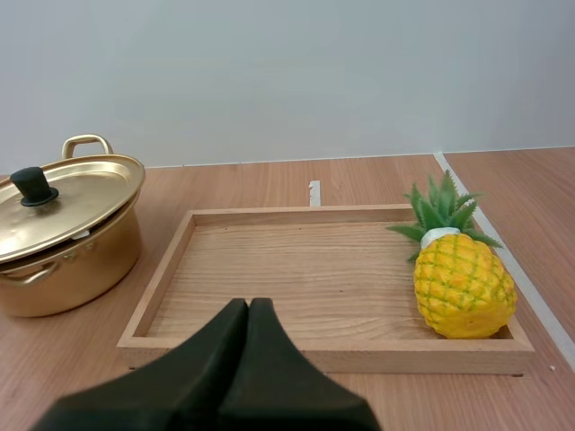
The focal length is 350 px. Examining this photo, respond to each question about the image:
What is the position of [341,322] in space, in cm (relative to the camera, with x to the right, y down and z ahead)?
(3.7, 7.4, 24.8)

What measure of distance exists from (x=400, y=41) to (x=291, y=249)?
26.1cm

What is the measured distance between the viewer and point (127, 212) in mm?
282

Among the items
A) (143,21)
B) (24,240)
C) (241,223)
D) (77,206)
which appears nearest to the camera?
(24,240)

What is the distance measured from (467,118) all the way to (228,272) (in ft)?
1.15

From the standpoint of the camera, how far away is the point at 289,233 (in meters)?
0.34

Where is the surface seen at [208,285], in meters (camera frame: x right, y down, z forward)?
(-0.067, 0.055, 0.289)

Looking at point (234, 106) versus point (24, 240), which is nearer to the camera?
point (24, 240)

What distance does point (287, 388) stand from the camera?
0.06 metres

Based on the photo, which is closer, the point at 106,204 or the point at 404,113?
the point at 106,204

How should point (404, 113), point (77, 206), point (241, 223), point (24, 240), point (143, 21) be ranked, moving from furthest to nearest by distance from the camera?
point (404, 113) → point (143, 21) → point (241, 223) → point (77, 206) → point (24, 240)

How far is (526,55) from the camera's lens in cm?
38.3

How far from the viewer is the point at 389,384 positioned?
217 millimetres

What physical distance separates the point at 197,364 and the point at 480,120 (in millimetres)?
472

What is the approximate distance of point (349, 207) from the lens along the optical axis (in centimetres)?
33.7

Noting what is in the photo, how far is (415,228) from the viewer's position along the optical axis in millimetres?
261

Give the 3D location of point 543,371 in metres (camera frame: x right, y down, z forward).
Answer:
(0.159, 0.096, 0.216)

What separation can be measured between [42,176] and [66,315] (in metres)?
0.12

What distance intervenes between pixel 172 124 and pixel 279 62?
0.16 m

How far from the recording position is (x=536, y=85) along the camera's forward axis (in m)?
0.40

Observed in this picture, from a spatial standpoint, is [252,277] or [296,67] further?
[296,67]

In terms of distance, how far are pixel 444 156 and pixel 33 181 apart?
0.45m

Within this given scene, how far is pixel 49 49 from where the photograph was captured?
0.40m
